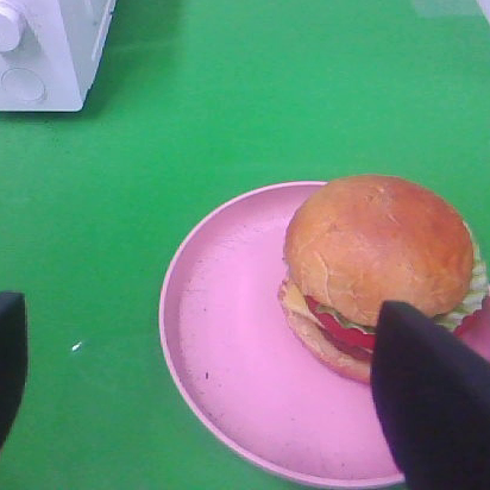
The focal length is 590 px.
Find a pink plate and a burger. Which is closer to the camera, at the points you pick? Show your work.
Pink plate: pixel (224, 353), depth ≈ 37.2 cm
Burger: pixel (378, 270), depth ≈ 31.1 cm
Compare the depths: 31.1 < 37.2
Closer to the camera: burger
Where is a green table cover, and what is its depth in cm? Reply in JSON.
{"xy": [182, 98], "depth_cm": 54.7}
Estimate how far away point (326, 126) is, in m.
0.511
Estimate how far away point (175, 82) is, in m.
0.562
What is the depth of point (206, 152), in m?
0.497
